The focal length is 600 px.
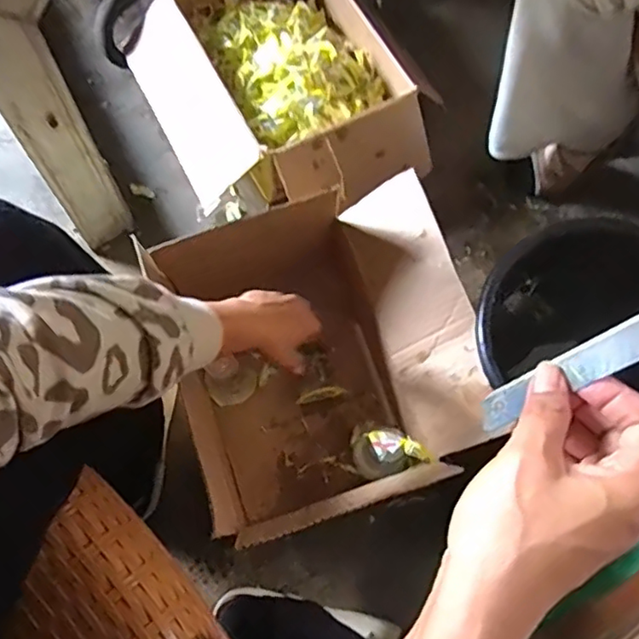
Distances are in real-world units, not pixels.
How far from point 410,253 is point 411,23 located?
1.943ft

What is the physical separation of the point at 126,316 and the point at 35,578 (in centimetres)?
23.2

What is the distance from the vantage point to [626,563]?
647 mm

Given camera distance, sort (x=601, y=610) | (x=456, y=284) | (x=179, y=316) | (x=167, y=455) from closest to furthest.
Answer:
(x=179, y=316) → (x=601, y=610) → (x=456, y=284) → (x=167, y=455)

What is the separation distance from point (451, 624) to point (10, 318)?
26.7cm

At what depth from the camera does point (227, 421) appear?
32.25 inches

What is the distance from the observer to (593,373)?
28.5 cm

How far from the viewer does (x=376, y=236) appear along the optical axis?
29.27 inches

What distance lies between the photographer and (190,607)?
1.575 feet

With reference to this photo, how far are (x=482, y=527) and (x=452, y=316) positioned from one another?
442 millimetres

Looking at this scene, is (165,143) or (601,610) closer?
(601,610)

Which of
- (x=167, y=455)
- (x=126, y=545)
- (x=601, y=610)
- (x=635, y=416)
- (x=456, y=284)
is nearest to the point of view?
(x=635, y=416)

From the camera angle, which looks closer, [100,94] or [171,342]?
[171,342]

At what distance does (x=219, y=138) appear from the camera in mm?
1042

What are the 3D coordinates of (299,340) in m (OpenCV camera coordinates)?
(-0.019, 0.020, 0.569)

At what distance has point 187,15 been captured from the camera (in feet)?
3.071

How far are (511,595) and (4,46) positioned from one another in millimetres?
615

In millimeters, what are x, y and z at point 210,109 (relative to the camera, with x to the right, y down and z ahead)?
(-184, -354, 1019)

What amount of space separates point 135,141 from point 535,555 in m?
0.915

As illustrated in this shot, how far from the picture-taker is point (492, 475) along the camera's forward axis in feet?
0.856

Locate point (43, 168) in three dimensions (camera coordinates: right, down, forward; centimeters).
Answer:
(-32.3, -17.7, 69.7)

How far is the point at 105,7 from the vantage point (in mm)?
940
